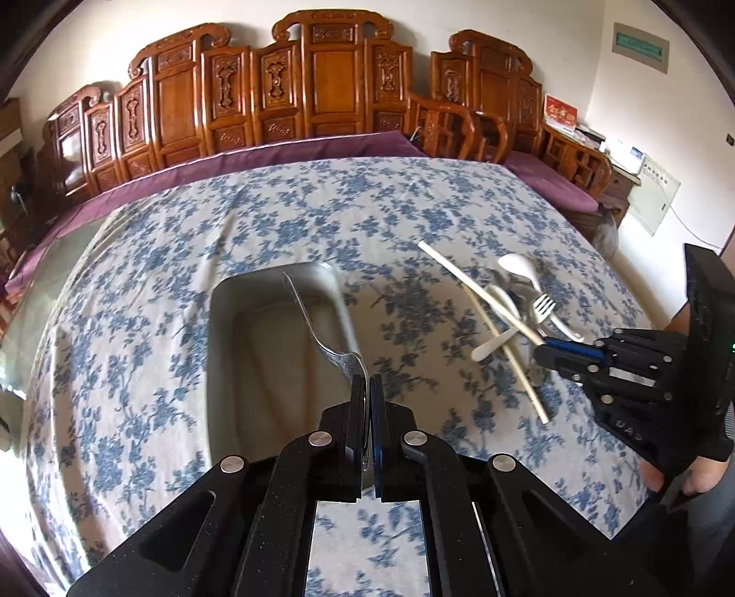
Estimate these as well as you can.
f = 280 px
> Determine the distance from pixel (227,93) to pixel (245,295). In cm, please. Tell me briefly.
Somewhere around 115.1cm.
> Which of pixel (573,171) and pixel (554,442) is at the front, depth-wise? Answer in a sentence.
Pixel (554,442) is closer.
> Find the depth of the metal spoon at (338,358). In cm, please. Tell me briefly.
Maybe 24.9cm.
